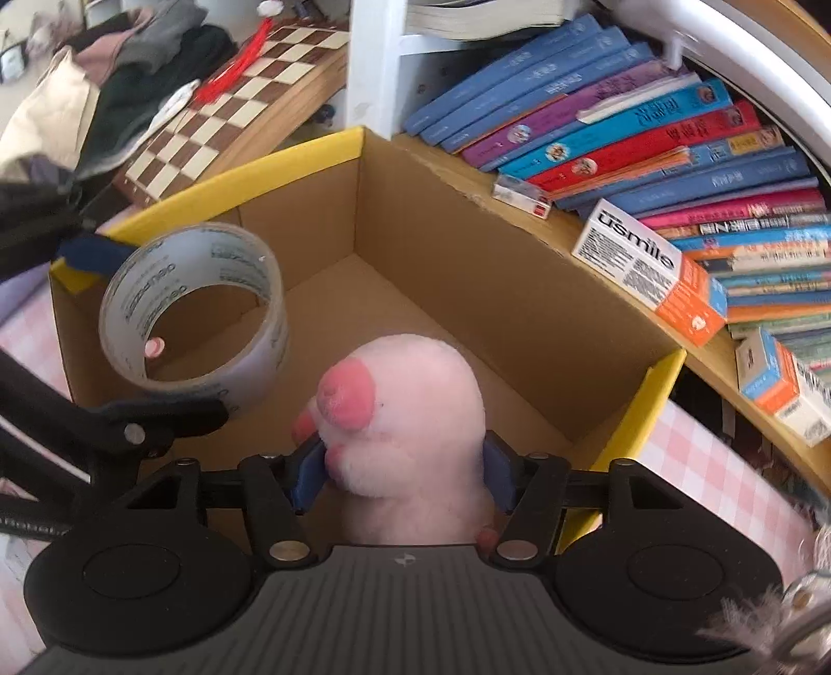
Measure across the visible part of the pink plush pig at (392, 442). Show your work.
Real size ~ 5.1 cm
Opposite edges: (325, 448), (484, 435)
Size in pixels = sqrt((484 - 325)**2 + (448 - 435)**2) = 160 px
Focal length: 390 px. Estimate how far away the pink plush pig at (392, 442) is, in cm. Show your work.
Depth = focal length * real size / size in pixels = 390 * 5.1 / 160 = 12.4 cm
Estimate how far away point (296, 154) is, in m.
0.211
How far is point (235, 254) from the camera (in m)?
0.166
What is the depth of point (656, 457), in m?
0.243
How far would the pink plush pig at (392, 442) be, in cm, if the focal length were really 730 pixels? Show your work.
Depth = focal length * real size / size in pixels = 730 * 5.1 / 160 = 23.3 cm
